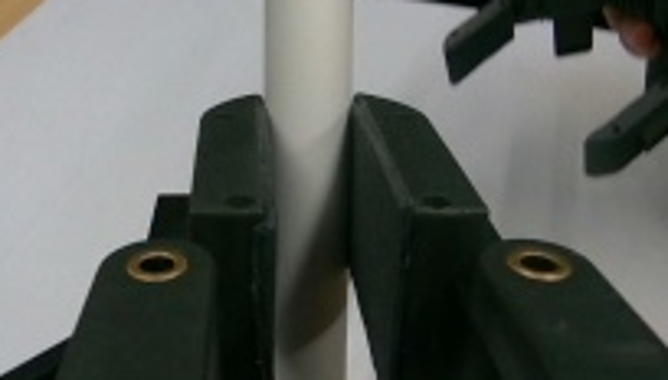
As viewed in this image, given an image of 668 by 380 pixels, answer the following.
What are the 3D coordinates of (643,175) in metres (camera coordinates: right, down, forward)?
(0.179, -0.009, 0.437)

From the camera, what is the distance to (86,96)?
456 millimetres

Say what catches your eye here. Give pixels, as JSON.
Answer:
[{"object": "white pen", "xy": [306, 93]}]

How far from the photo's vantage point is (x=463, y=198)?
0.275 feet

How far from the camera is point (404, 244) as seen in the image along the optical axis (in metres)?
0.082

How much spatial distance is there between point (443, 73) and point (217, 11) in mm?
178

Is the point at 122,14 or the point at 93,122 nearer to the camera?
the point at 93,122

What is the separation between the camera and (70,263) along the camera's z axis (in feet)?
1.167

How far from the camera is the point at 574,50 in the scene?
1.202 feet

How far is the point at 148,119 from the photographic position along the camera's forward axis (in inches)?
17.48

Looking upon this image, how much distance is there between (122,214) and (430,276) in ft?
1.072

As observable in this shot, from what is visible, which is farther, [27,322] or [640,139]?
[27,322]

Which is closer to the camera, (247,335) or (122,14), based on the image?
(247,335)

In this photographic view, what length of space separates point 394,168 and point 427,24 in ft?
1.550

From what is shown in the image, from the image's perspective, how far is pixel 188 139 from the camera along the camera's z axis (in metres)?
0.433

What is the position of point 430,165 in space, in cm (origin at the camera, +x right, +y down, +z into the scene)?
(1.2, -0.3, 9.2)

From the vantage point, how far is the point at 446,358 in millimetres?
87

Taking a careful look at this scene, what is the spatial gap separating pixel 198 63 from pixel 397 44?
145 mm
